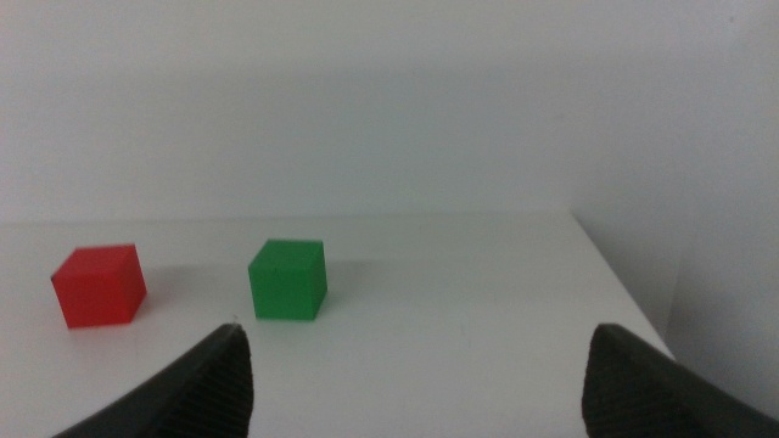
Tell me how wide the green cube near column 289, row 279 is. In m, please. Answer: About 0.067 m, judging by the image.
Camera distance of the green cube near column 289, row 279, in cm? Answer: Depth: 44.7 cm.
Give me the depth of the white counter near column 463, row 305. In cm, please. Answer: Approximately 47.3 cm.
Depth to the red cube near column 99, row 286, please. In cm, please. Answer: 45.0 cm, roughly.
